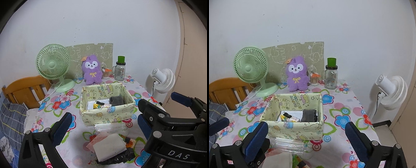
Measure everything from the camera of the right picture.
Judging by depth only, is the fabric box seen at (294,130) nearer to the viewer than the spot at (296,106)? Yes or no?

Yes.

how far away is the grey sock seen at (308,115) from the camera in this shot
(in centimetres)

31.4cm from the camera.

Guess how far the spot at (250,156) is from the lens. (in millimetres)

Maybe 51mm.

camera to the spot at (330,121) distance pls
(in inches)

14.2in.

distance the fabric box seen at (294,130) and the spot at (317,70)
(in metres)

About 0.495m, straight-line.

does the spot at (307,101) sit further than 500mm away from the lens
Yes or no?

No.

